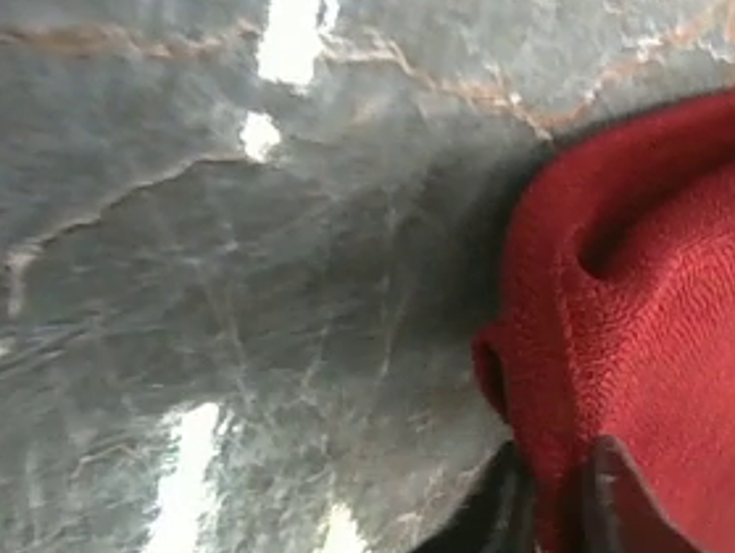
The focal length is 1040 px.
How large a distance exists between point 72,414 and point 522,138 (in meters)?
0.063

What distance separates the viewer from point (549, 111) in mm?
133

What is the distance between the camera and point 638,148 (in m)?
0.145

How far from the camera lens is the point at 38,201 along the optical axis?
0.324 ft

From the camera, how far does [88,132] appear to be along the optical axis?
0.320 feet

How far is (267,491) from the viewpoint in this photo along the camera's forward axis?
0.140 meters

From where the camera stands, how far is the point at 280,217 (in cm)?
11.6

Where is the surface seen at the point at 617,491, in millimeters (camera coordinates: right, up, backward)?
(29, -25, -119)

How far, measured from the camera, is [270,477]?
139 mm

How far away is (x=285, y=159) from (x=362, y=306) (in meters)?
0.027

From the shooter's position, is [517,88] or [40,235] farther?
[517,88]

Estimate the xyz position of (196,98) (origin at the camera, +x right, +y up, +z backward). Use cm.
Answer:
(-1.5, 1.6, -10.2)

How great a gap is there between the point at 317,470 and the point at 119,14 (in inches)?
2.81

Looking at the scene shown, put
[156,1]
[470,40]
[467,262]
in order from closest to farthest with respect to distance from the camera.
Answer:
1. [156,1]
2. [470,40]
3. [467,262]

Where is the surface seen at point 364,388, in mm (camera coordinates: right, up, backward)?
(0, -15, -141)

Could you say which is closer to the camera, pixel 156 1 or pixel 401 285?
pixel 156 1

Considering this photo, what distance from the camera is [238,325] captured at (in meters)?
0.121

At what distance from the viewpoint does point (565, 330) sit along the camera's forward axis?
138mm

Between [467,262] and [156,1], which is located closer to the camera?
[156,1]

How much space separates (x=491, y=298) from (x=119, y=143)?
0.064 metres

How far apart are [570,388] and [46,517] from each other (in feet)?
0.216

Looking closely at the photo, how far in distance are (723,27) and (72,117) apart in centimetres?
9.4

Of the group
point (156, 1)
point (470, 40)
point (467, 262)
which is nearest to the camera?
point (156, 1)
